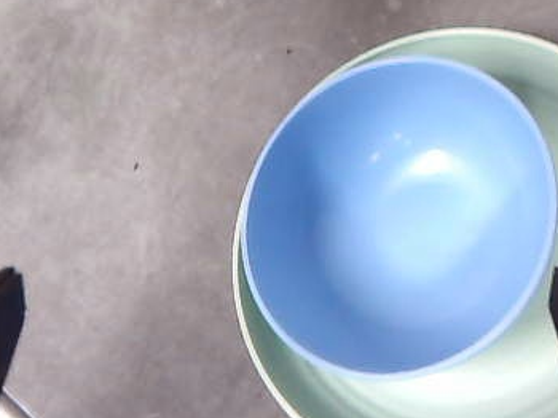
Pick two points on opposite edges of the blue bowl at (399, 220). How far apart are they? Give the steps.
Actual size ~ 12.9 cm
Edges: (399, 59), (399, 375)
Size in pixels = 375 - 59 = 316 px
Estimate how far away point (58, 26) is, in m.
0.549
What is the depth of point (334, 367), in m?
0.272
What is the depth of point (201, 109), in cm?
44.2
